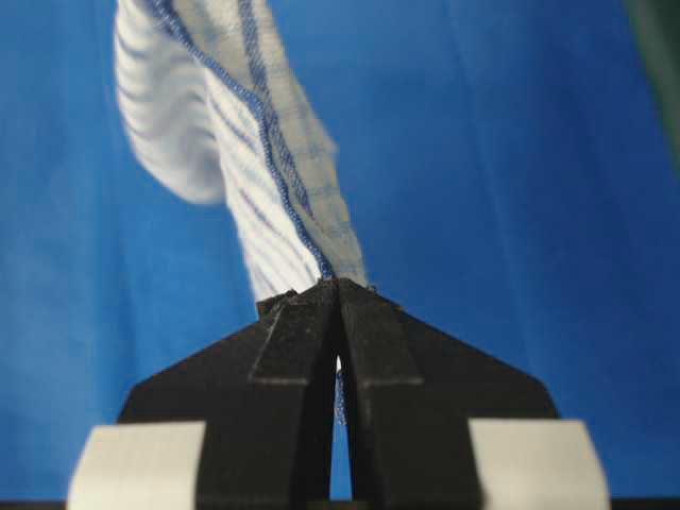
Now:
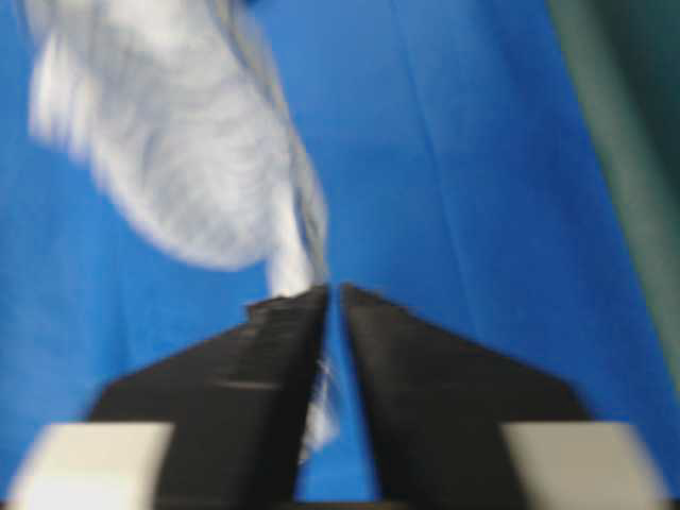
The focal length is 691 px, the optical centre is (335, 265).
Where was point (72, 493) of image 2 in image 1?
on the gripper
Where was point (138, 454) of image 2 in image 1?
on the gripper
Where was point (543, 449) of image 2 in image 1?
on the gripper
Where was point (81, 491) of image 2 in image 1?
on the gripper
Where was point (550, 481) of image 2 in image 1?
on the gripper
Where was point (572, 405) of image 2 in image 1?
on the gripper
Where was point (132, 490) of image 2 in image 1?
on the gripper
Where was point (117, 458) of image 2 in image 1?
on the gripper
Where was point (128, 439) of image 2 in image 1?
on the gripper
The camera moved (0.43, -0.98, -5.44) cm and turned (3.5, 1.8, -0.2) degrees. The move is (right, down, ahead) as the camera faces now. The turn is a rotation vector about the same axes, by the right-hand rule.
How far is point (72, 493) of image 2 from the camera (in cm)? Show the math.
In image 1: it moves with the camera, so can't triangulate
Depth by eye ≈ 7.7 cm
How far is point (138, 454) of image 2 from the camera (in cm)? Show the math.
In image 1: it moves with the camera, so can't triangulate
Depth by eye ≈ 7.7 cm
